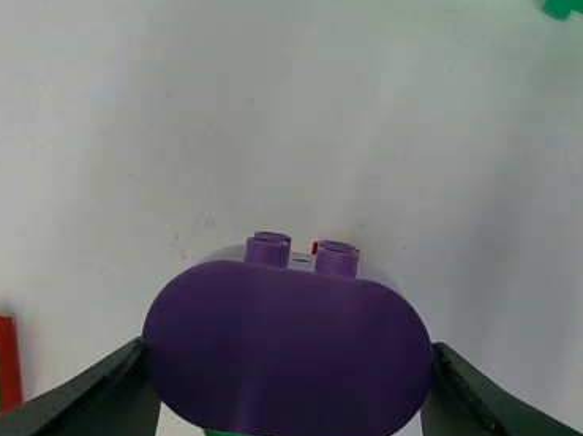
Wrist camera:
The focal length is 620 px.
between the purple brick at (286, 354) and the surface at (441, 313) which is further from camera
the surface at (441, 313)

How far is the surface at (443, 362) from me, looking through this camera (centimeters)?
approximately 12.5 cm

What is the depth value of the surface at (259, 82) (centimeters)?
approximately 34.8 cm

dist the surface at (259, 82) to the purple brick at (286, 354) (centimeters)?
approximately 24.2 cm

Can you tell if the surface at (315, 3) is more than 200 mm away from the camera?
yes

